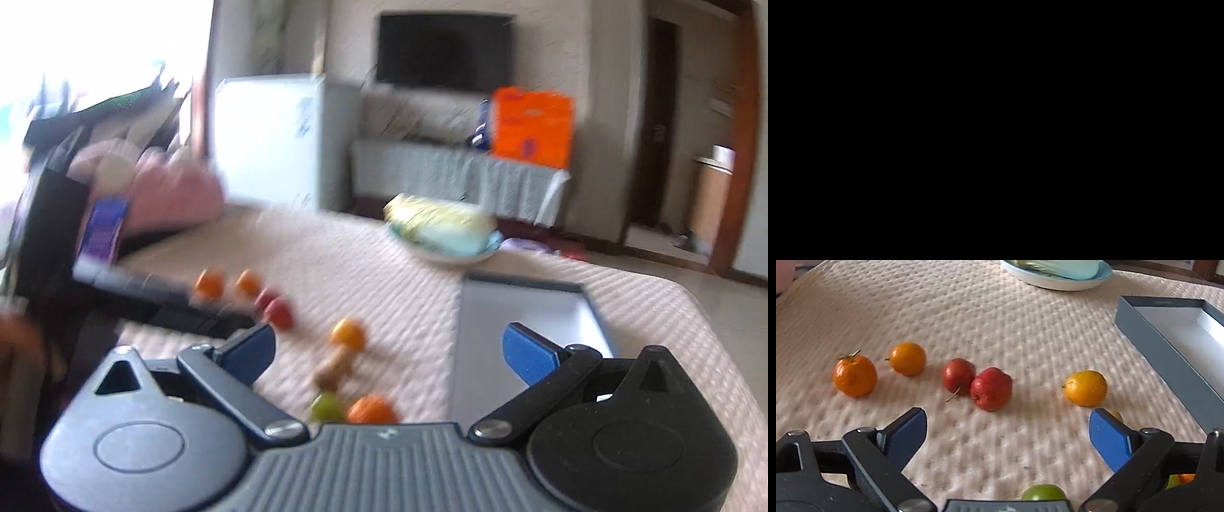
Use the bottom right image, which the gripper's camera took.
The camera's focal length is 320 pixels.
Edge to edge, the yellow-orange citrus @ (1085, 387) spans 0.040 m.
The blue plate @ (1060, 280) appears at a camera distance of 0.462 m.
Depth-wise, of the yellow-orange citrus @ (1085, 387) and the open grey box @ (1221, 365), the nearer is the yellow-orange citrus.
